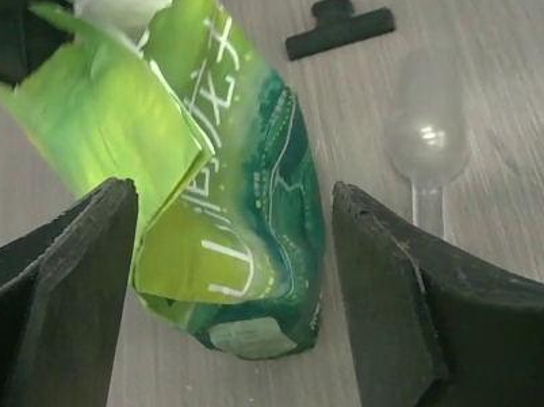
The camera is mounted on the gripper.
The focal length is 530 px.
Reading across the image the way English is read, which one comes later, the black clip @ (338, 29) or the scoop @ (428, 141)?
the scoop
If this photo were rotated 180 degrees, would the scoop @ (428, 141) end up right of centre?
no
